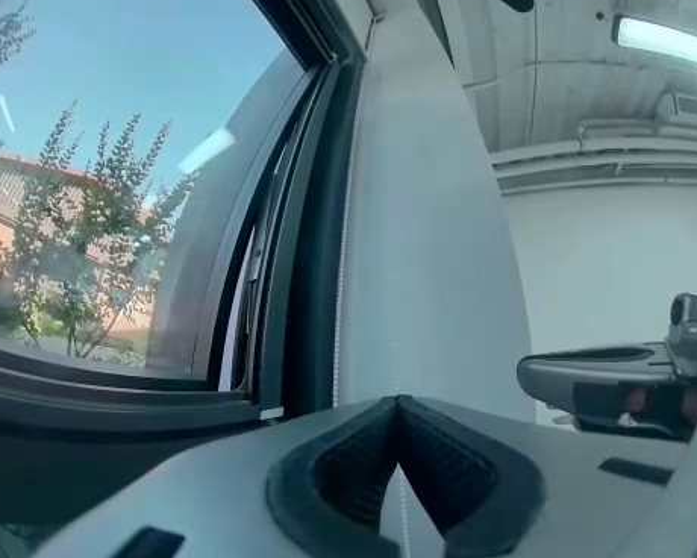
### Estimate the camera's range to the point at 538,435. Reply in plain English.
The point at 538,435 has a depth from the camera of 49 mm.

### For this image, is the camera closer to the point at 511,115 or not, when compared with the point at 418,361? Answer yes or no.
no

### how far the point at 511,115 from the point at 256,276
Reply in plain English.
The actual distance between the point at 511,115 and the point at 256,276 is close to 2003 mm.

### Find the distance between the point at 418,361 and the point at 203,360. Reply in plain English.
The distance from the point at 418,361 to the point at 203,360 is 277 mm.

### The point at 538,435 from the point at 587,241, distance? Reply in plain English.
Straight-line distance, the point at 538,435 to the point at 587,241: 2060 mm.

